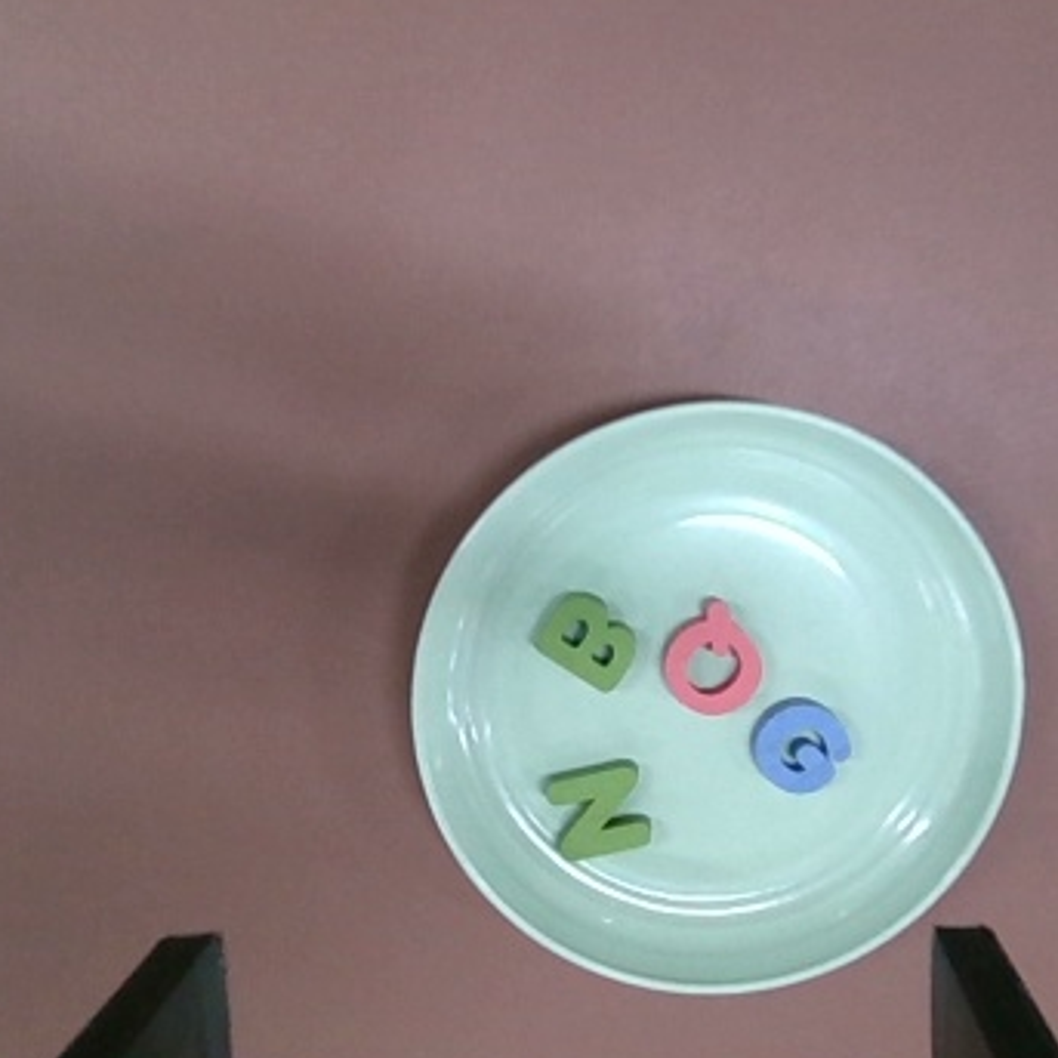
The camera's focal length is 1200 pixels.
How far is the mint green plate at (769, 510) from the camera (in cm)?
38.7
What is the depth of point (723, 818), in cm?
41.0
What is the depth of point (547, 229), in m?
0.383
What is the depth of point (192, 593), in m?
0.393
